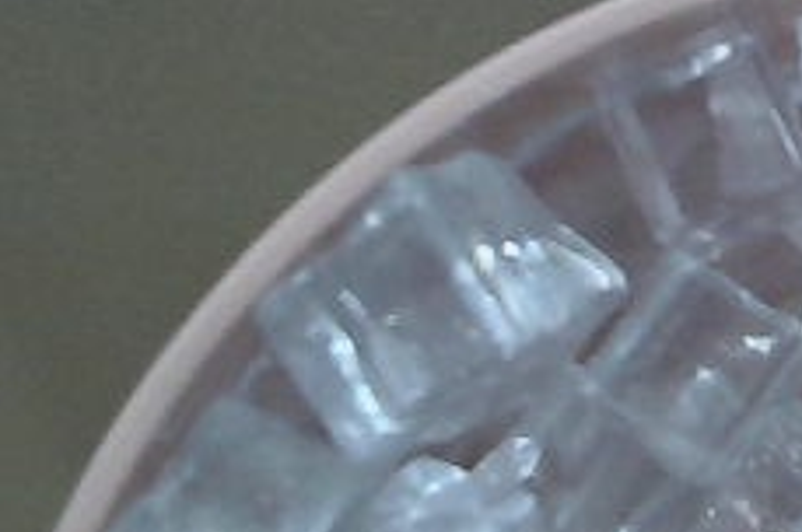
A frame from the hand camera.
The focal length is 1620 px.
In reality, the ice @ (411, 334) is 3.4 cm wide.
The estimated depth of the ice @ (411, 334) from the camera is 16.6 cm.
